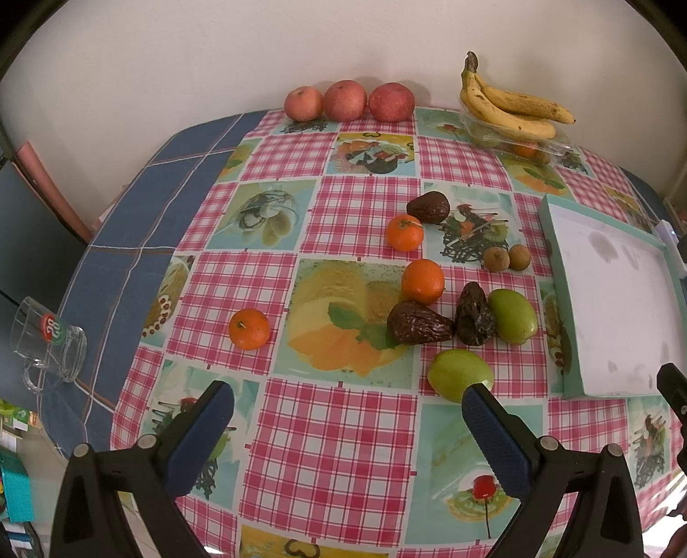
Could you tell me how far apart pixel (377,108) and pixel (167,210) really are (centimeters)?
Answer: 37.1
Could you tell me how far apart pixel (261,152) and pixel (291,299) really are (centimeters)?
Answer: 27.2
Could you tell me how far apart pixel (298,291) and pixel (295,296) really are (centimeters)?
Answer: 0.6
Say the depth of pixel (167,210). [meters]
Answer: 0.357
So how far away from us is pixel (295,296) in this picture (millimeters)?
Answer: 252
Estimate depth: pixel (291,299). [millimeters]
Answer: 251
